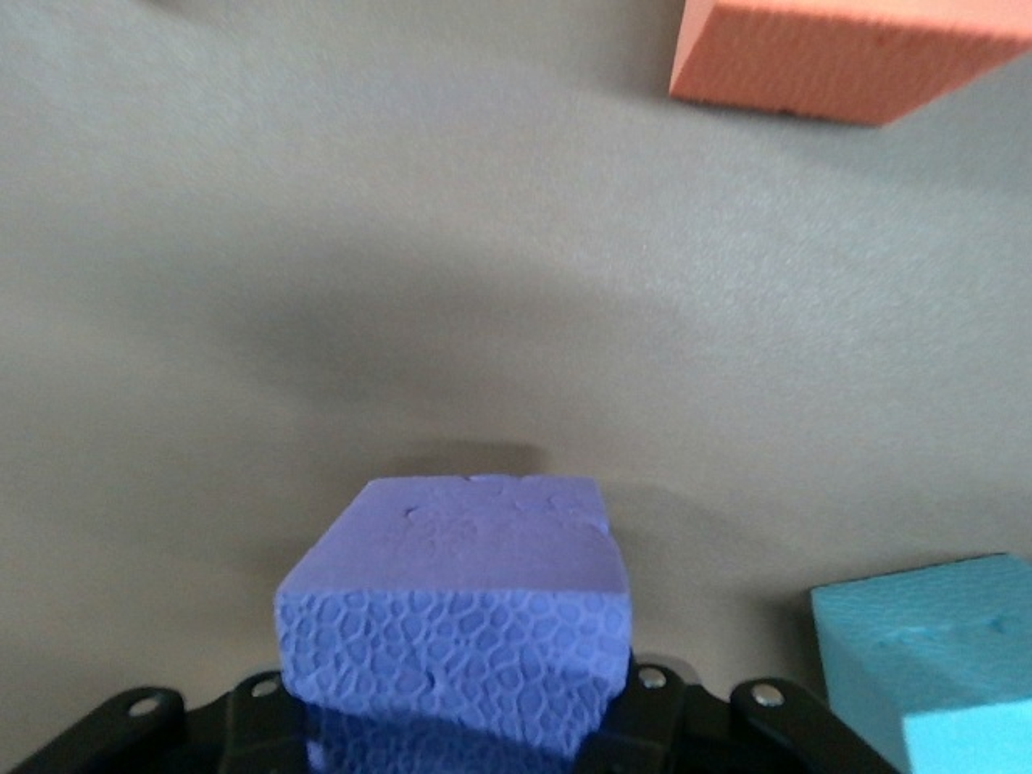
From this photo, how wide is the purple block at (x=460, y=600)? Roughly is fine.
Roughly 59 millimetres.
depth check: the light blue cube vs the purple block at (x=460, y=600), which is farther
The light blue cube.
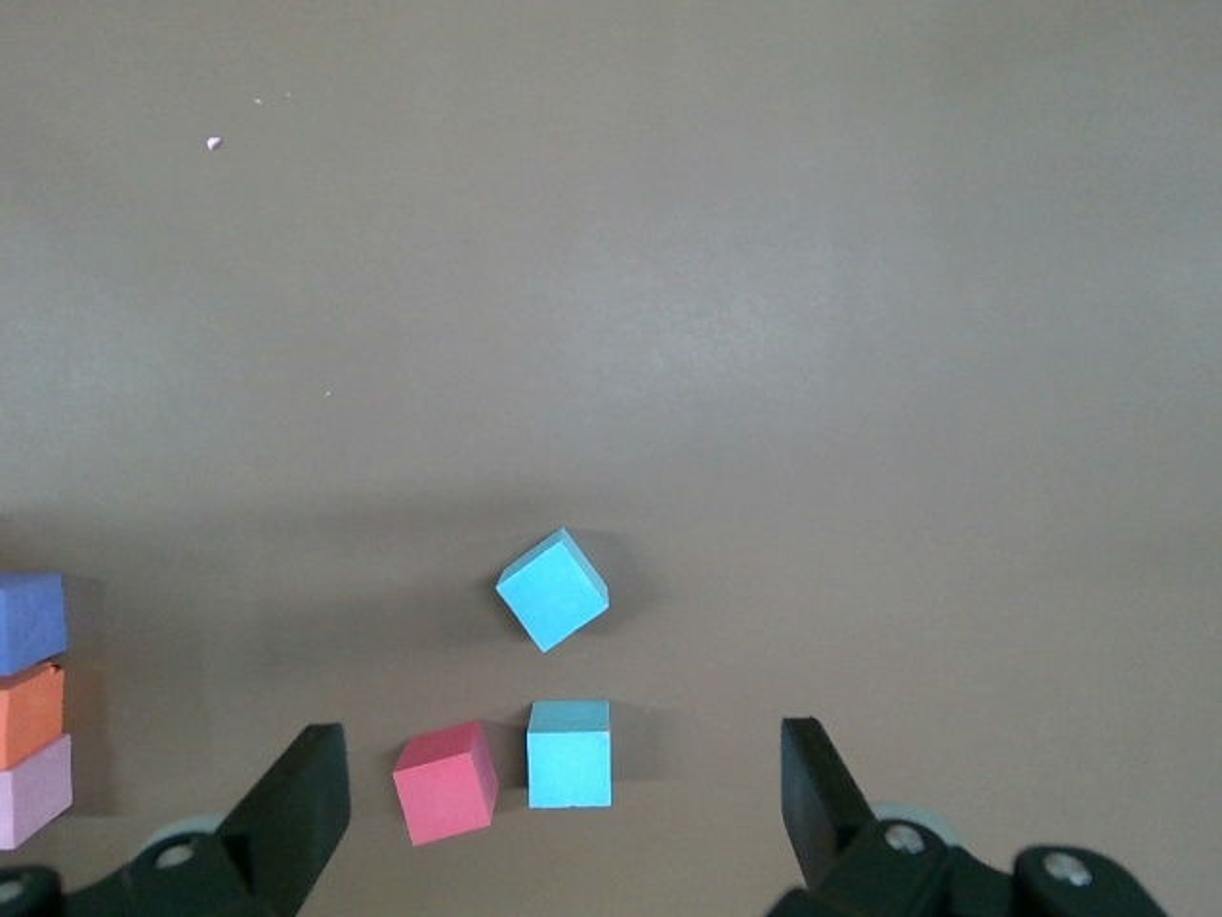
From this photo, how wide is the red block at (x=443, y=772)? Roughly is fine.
Roughly 72 millimetres.
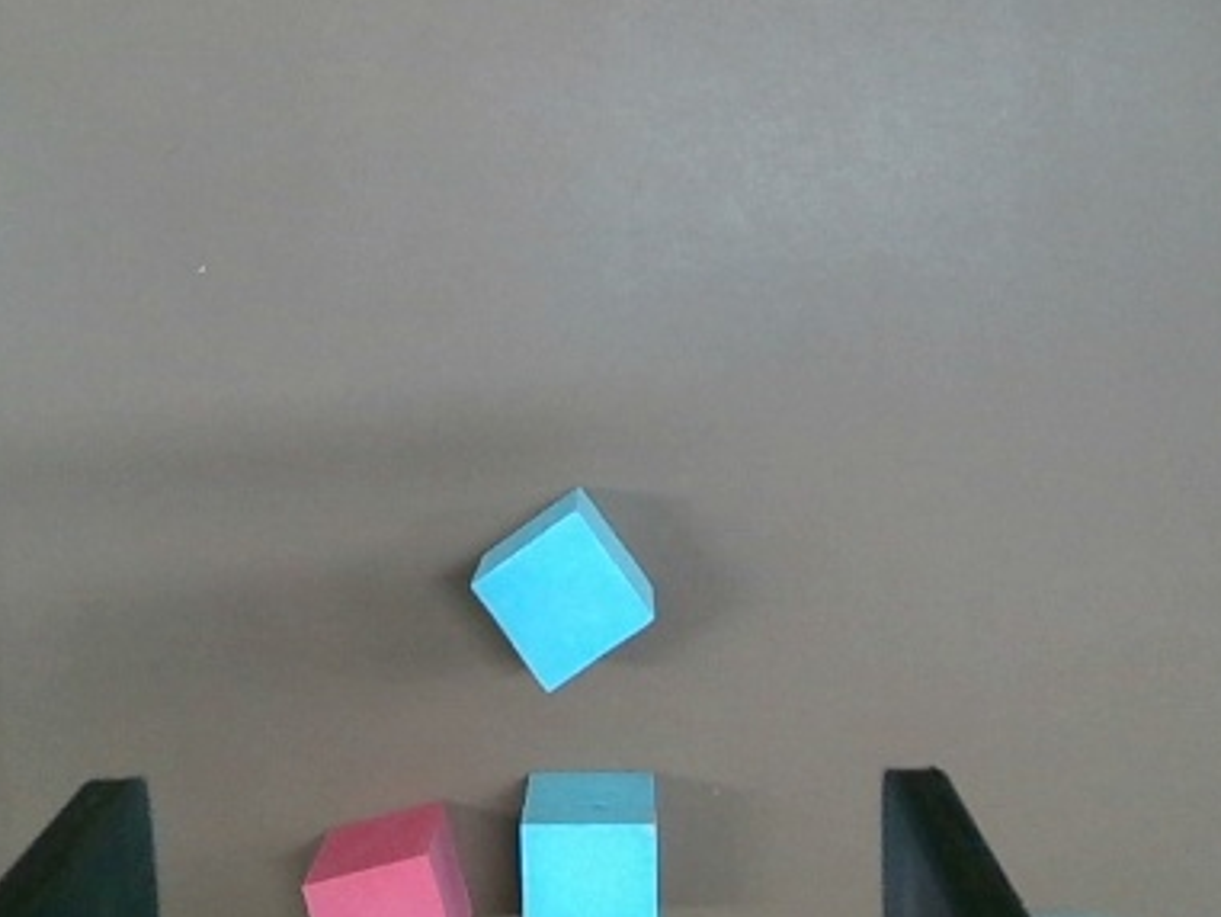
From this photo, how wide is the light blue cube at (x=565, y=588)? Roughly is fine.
Roughly 65 millimetres.
